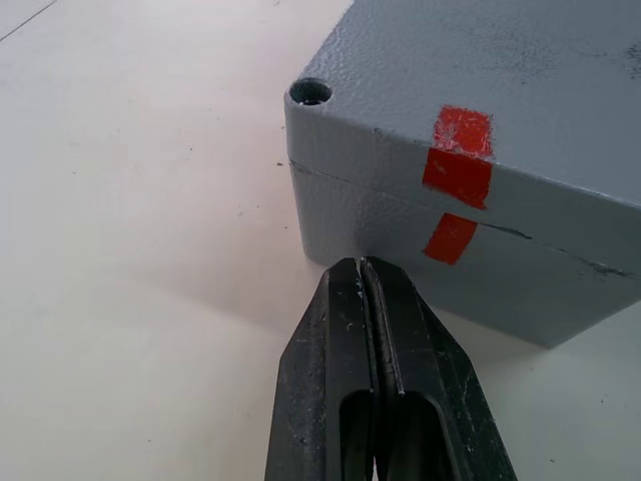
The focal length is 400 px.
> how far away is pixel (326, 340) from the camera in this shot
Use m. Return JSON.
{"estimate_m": 0.065}
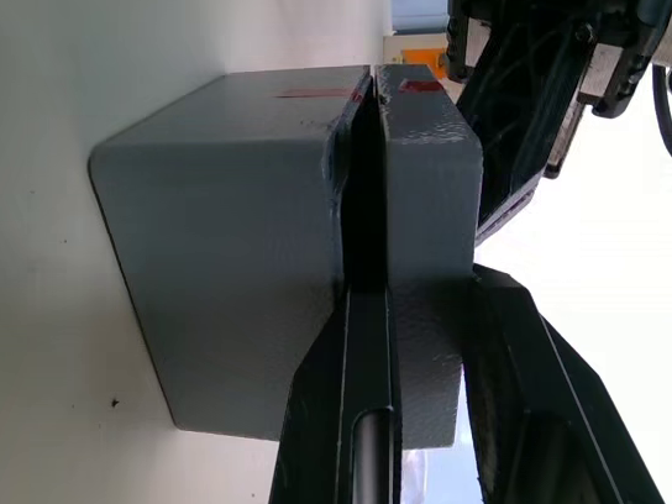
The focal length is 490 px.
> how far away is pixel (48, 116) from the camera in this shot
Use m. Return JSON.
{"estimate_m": 0.072}
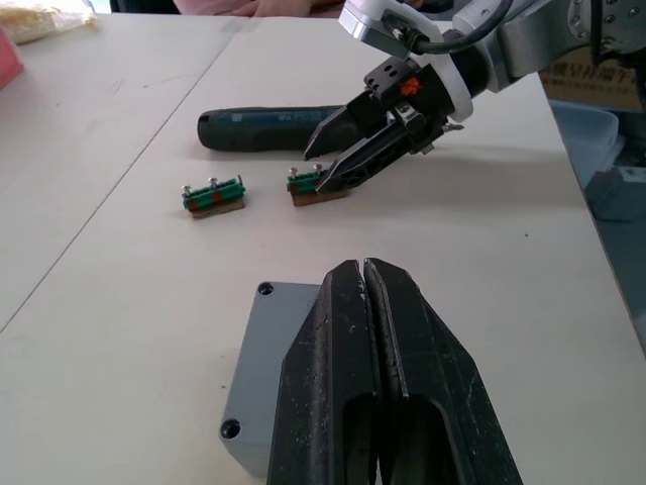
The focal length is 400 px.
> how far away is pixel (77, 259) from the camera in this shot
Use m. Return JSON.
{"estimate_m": 0.295}
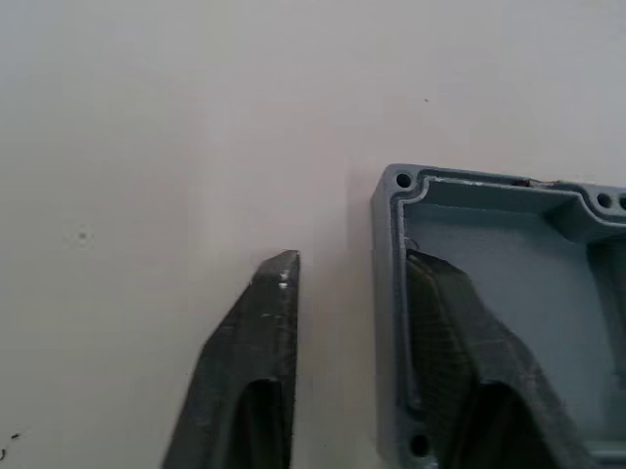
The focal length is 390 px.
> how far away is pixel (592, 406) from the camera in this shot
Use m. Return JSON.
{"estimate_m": 0.098}
